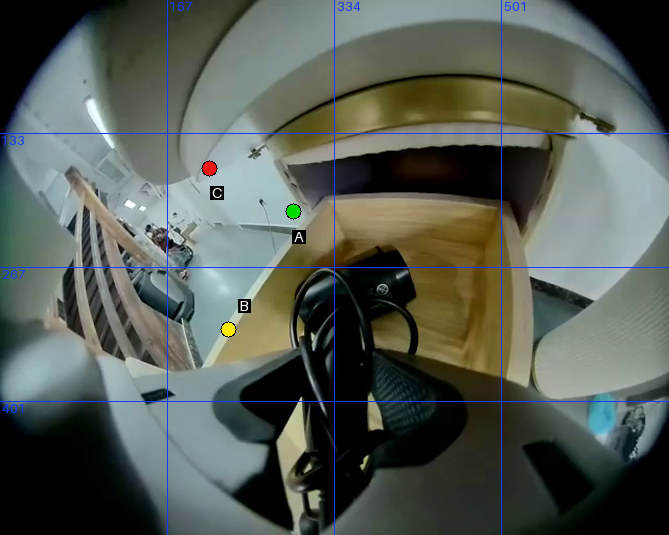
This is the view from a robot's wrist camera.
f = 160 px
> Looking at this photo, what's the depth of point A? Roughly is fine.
1.2 metres.
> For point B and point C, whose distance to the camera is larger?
Point C.
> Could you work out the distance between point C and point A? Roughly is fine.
1.3 metres.
